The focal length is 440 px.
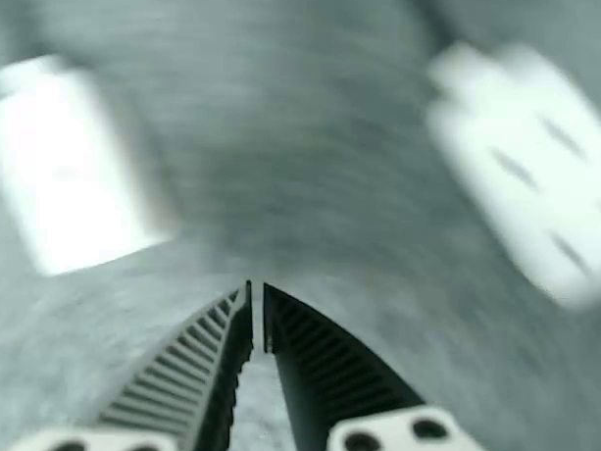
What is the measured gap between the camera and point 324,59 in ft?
0.397

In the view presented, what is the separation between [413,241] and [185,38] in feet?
0.282

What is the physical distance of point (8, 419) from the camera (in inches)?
6.24

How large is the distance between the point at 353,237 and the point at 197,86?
6.2 centimetres

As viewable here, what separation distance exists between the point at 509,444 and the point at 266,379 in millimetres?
76

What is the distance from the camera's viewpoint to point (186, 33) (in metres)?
0.125

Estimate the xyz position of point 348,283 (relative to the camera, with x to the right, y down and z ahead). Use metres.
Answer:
(0.014, 0.017, 0.132)

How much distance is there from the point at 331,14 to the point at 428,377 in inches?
4.23

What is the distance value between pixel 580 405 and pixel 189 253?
0.125 m

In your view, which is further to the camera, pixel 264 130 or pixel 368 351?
pixel 264 130

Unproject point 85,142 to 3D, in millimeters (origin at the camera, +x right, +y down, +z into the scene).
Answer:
(-55, -21, 113)

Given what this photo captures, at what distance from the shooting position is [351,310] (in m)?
0.133

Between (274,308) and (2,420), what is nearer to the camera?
(274,308)

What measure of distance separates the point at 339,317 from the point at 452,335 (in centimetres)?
3.3

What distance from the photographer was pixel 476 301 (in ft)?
0.418

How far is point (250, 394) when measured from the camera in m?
0.143

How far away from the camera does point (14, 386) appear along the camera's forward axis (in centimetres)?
15.6

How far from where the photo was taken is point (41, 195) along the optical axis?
0.382ft

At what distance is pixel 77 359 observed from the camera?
150 mm

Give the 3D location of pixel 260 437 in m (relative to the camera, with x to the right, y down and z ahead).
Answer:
(-0.013, 0.069, 0.145)

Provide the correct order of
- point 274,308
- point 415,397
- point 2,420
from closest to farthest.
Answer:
point 415,397
point 274,308
point 2,420

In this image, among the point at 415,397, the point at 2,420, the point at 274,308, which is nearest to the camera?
the point at 415,397

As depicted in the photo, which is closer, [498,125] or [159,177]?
[498,125]
